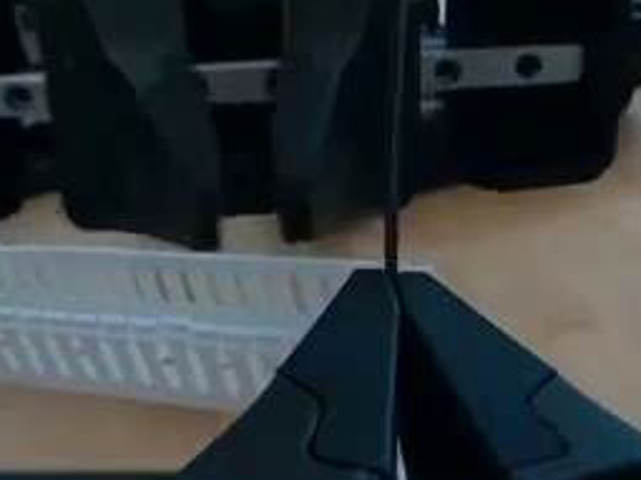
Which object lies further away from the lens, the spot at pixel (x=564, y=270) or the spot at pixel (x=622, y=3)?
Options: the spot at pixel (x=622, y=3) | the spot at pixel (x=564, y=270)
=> the spot at pixel (x=564, y=270)
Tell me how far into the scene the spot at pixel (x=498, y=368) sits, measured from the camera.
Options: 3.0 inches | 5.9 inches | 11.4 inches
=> 3.0 inches
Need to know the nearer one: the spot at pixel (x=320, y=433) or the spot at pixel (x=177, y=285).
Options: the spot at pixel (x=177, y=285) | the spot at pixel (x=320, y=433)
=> the spot at pixel (x=320, y=433)
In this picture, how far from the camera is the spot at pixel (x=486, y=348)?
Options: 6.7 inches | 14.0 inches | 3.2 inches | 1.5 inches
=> 3.2 inches
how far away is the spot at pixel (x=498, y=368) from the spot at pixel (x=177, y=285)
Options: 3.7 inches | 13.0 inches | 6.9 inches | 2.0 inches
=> 13.0 inches
